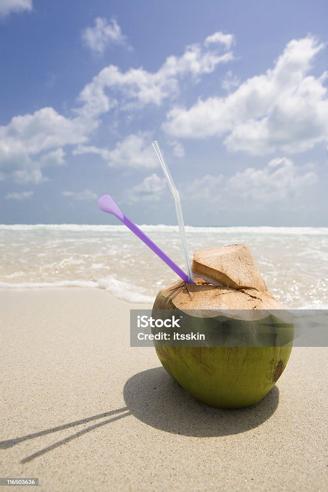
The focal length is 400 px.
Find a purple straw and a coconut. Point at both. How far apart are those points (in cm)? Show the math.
Purple straw: at (125, 220), depth ≈ 42.3 cm
Coconut: at (226, 330), depth ≈ 43.3 cm
Offset across the image ≈ 16.2 cm
Depth offset = 43.3 - 42.3 = 1.0 cm
Straight-line distance = √(offset across the image² + depth offset²) = √(16.2² + 1.0²) = 16.2 cm
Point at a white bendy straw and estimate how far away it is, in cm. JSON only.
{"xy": [177, 208], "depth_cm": 44.4}
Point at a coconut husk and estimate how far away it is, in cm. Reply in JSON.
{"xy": [229, 267], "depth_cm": 47.9}
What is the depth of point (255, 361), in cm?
43.8
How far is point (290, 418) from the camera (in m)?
0.483
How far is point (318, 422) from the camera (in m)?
0.481
